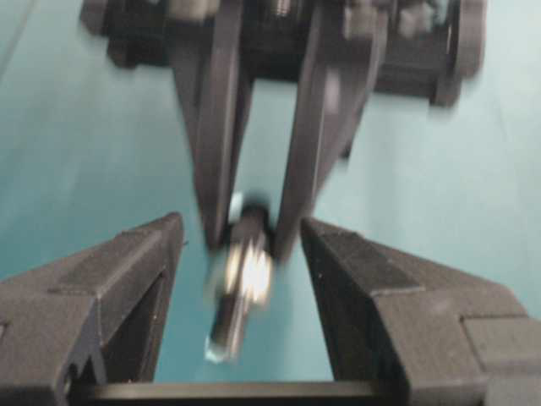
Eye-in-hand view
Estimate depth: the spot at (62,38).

~0.346 m

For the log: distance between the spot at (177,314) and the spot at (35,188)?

~0.104 m

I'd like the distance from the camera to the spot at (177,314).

~0.259 m

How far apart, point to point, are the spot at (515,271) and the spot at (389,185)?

~0.086 m

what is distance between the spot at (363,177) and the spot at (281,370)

~0.129 m

